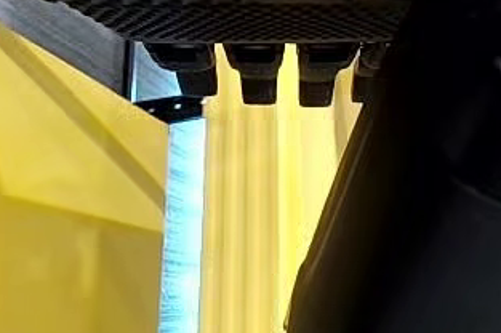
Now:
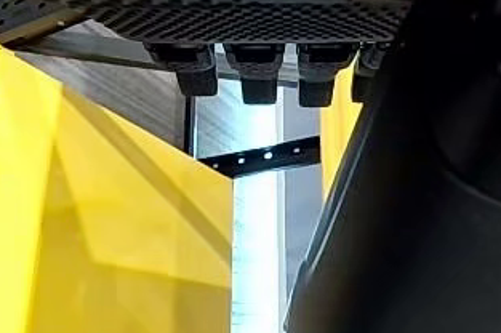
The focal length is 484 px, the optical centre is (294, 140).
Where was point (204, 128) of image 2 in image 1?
[143, 74]
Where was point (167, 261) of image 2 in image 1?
[91, 201]
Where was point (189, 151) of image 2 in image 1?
[127, 95]
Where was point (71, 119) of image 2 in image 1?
out of view
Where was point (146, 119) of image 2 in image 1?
[81, 60]
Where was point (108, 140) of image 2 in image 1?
[24, 71]
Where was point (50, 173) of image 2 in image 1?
out of view
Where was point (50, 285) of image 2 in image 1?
out of view
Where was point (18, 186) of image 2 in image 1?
out of view
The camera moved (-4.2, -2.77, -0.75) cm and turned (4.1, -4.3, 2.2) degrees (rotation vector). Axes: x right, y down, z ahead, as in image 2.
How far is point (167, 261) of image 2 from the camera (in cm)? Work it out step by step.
Same point in image 1: (91, 201)
Lens distortion: small
With the camera's turn undone = (91, 201) rotated by (-4.1, 4.3, -2.2) degrees = (133, 241)
Shift in x = 133 - 167 = -34 px
Pixels from centre = 133 - 294 = -161 px
Depth = (focal length * move right - pixels from centre * move ahead) / shift = (484 * (-4.2) - (-161) * (-0.75)) / (-34) = (-2032.8 - 120.75) / (-34) = -2153.55 / (-34) = 63.3 cm
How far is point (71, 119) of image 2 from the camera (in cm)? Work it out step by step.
Same point in image 1: out of view, so can't triangulate
Depth by eye ≈ 55.4 cm
